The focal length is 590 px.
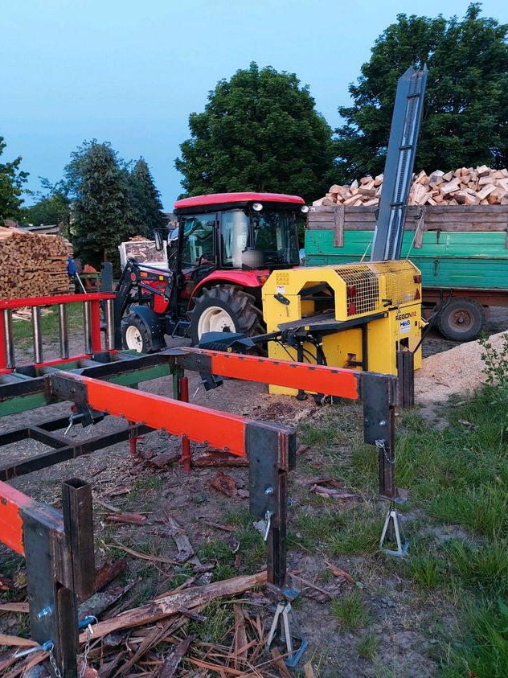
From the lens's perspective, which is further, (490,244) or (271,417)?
(490,244)

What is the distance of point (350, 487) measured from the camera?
4.21m

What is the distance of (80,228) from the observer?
90.4ft

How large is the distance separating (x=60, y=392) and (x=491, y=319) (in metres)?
10.7

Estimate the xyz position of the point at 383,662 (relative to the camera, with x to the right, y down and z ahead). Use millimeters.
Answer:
(551, 1380, 2537)

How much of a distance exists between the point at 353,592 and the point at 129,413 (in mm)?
1443

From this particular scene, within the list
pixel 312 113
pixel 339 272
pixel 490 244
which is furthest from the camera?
pixel 312 113

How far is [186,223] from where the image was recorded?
7.97 metres

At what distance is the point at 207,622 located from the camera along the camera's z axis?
9.11ft

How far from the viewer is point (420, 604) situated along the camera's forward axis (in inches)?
114

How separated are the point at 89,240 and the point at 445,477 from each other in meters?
25.8

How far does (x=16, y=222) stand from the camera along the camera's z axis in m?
22.1

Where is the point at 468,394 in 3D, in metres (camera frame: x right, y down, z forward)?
(2.25, 0.58, 6.17)

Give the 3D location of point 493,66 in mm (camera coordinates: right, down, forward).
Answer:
(7823, -8917, 19072)

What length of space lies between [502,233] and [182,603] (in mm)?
8182

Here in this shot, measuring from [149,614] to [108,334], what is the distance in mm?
2633

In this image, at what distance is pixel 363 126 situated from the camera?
20499mm

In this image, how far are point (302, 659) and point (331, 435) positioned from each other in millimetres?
2803

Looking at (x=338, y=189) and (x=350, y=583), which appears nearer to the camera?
(x=350, y=583)

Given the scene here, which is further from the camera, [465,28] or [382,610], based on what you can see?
[465,28]

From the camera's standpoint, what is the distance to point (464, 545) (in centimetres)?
331

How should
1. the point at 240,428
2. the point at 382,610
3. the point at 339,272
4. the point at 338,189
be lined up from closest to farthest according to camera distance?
the point at 240,428 → the point at 382,610 → the point at 339,272 → the point at 338,189

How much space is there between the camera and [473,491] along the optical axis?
392 cm
